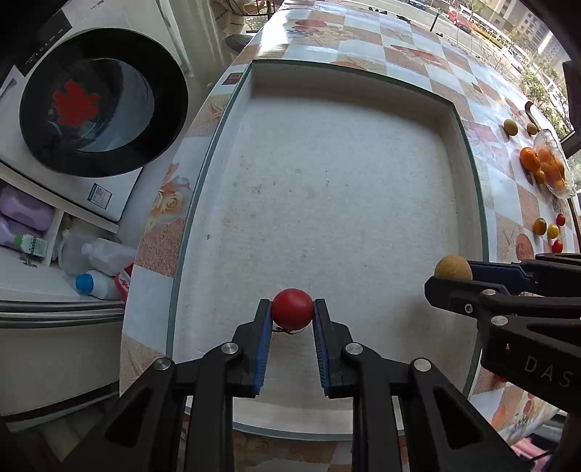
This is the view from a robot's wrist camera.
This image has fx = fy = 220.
<question>Horizontally, relative to the brown round fruit at pixel [452, 266], is the red tomato at pixel [293, 312] left or right in the picture?</question>
<answer>Left</answer>
<question>Is the red tomato at pixel [293, 312] small enough across to fit between gripper fingers set to 49 mm? Yes or no?</question>
<answer>Yes</answer>
